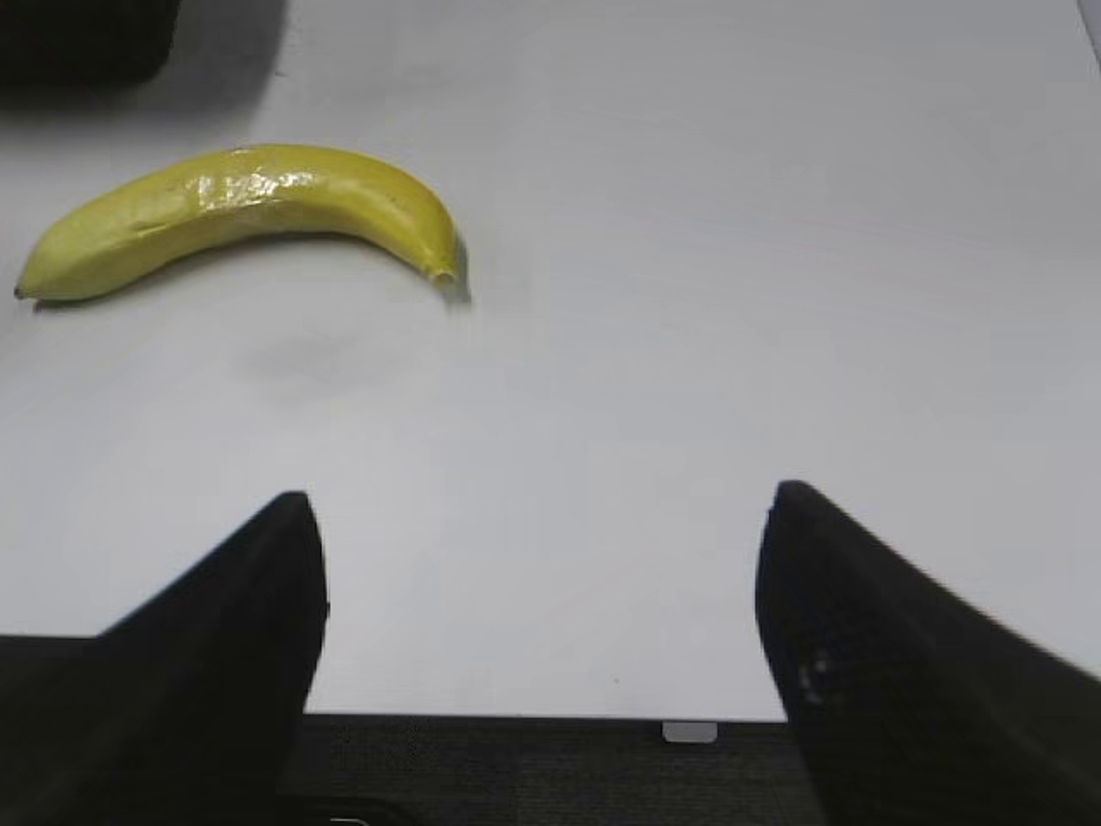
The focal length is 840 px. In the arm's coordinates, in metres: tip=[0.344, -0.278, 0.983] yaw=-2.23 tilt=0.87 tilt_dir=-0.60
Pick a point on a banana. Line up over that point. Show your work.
Banana: at (241, 210)
Going straight down, the gripper lands at: (574, 689)
Gap right in the picture ≈ -0.134 m
Gap up in the picture ≈ 0.188 m
Picture right, in the arm's axes = (cos(yaw), sin(yaw)) = (cos(-2.23), sin(-2.23)) = (-0.612, -0.790)
Picture up, in the arm's axes = (-sin(yaw), cos(yaw)) = (0.790, -0.612)
Move = gap right × picture right + gap up × picture up = -0.134 × (-0.612, -0.790) + 0.188 × (0.790, -0.612) = (0.231, -0.009) m
New position = tip + move = (0.344, -0.278) + (0.231, -0.009) = (0.575, -0.287) m
Distance to move = √(0.231² + (-0.009)²) = 0.231 m
Lined up to begin with (within 0.02 m)? 0.231 ≥ 0.02, so no
